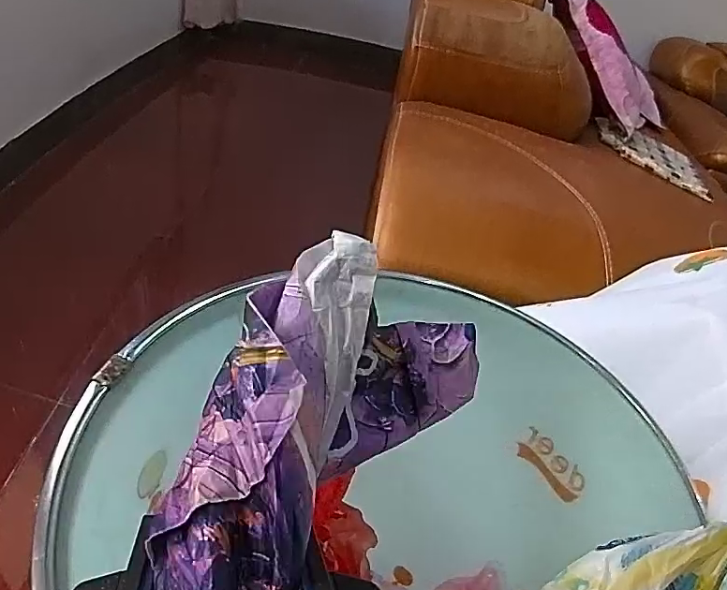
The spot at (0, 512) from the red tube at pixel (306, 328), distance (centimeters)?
No red tube visible
Quick check: how far is the spot at (495, 14) from the spot at (248, 435) (centimeters)?
122.6cm
Estimate the camera's range to the spot at (199, 43). Use centimeters.
227.3cm
please estimate depth for the purple wrapper at pixel (224, 526)
Use centimeters.
8.7cm
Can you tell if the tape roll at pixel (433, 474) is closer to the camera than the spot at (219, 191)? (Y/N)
Not visible
